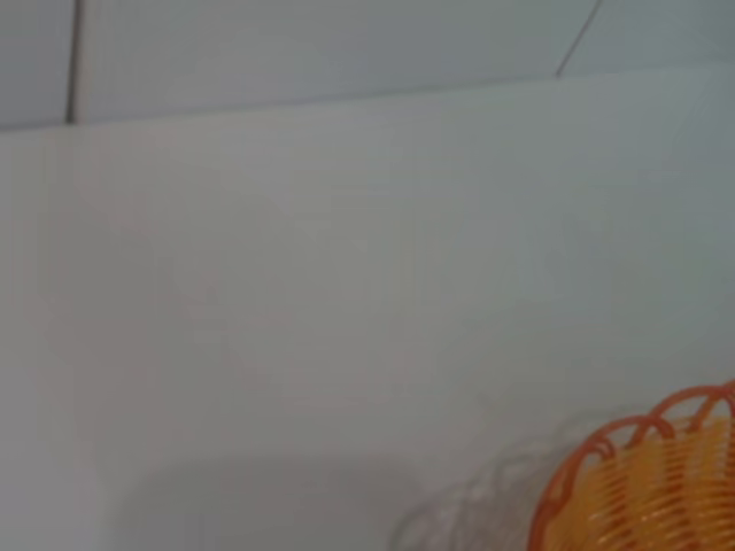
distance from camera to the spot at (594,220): 45 centimetres.
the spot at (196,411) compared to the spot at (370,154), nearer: The spot at (196,411).
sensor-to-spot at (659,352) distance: 37 centimetres.
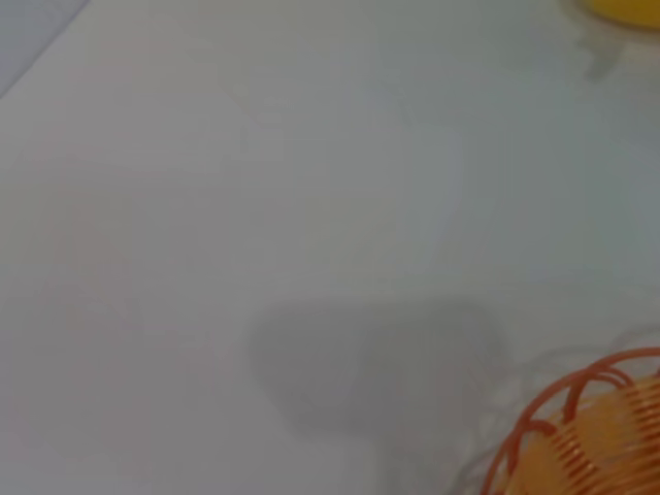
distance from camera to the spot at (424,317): 28 centimetres.
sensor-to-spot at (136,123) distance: 38 centimetres.
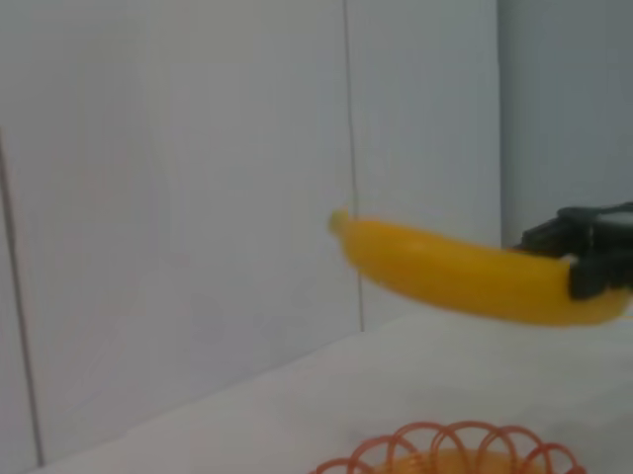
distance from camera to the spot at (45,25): 45 centimetres.
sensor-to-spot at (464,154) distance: 88 centimetres.
